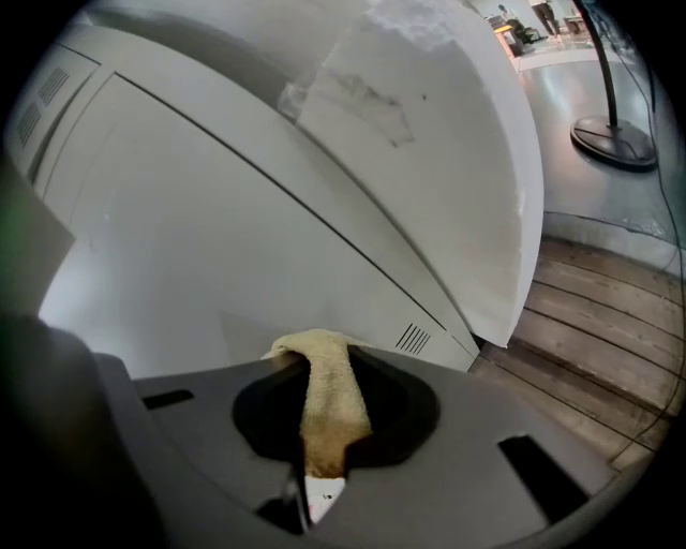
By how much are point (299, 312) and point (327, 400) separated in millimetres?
60

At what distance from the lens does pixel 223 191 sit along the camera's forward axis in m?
0.061

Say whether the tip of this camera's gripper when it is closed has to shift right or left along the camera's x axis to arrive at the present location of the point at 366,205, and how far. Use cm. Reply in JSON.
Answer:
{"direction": "right", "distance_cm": 2.1}

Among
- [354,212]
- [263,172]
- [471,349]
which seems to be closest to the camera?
[263,172]

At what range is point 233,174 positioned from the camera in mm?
61

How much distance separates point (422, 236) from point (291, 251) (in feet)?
0.309

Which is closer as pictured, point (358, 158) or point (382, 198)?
point (358, 158)

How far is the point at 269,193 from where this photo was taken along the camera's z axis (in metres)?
0.071

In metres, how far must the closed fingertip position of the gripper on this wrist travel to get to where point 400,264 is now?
0.080

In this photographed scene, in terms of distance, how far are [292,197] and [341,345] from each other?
0.091 m

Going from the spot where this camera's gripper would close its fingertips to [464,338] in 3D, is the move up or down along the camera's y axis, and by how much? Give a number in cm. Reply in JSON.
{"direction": "down", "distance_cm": 8.1}

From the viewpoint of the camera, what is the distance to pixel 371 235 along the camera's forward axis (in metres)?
0.104

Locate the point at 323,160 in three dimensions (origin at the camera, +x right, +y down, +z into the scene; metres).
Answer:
(-0.011, -0.061, 0.078)

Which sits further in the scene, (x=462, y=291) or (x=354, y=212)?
(x=462, y=291)

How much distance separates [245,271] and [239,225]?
0.076 feet

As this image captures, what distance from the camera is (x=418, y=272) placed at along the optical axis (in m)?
0.138

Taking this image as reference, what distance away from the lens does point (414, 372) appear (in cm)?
6.3

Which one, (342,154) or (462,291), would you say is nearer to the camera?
(342,154)

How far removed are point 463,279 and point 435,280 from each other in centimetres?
2.8

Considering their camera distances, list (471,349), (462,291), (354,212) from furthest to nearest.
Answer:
(471,349) > (462,291) > (354,212)

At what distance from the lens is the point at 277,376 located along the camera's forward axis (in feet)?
0.199

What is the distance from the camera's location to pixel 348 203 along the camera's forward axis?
0.299ft

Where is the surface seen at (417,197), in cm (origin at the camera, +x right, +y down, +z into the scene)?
(4.1, -4.1, 8.1)

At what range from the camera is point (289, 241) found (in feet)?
0.270

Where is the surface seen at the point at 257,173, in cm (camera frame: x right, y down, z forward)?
(-4.2, -4.8, 6.6)

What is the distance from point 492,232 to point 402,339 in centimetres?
12.8

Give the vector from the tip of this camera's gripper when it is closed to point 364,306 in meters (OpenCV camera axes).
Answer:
(0.023, -0.027, 0.012)
